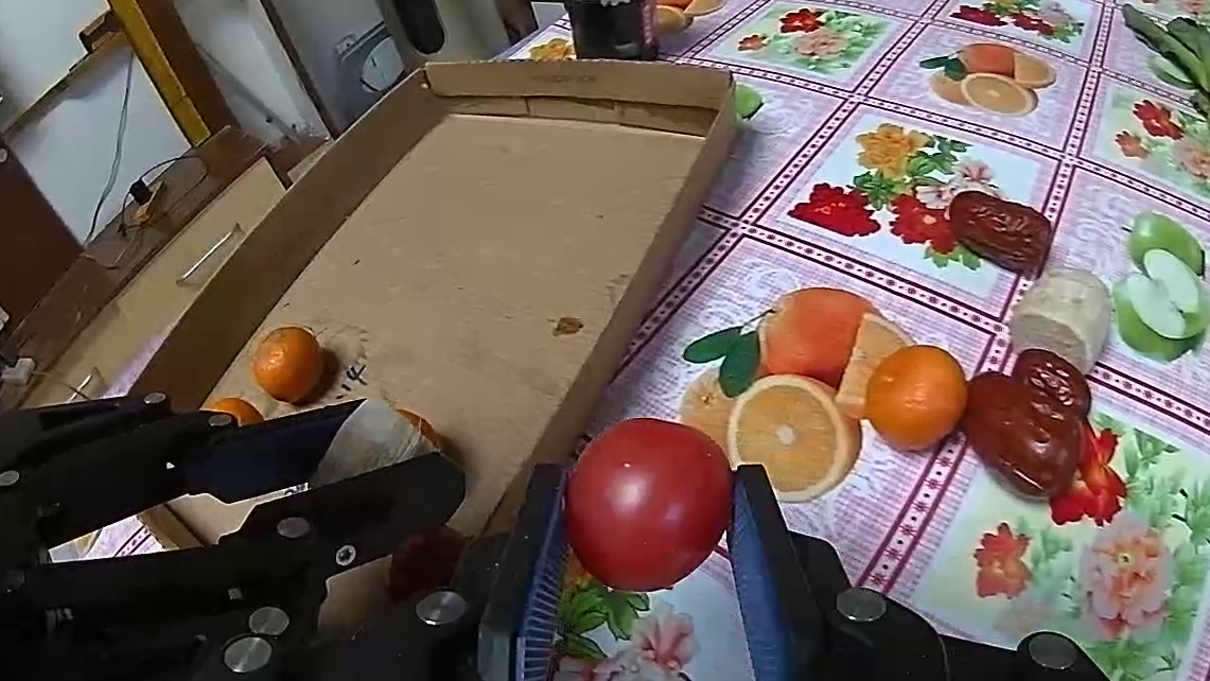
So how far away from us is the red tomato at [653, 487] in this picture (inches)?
4.2 in.
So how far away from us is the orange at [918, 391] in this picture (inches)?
7.3 in.
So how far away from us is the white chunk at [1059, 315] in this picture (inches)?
7.3 in.
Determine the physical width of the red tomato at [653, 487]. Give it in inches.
1.1 in.
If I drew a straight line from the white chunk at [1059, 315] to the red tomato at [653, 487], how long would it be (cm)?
16.1 cm.
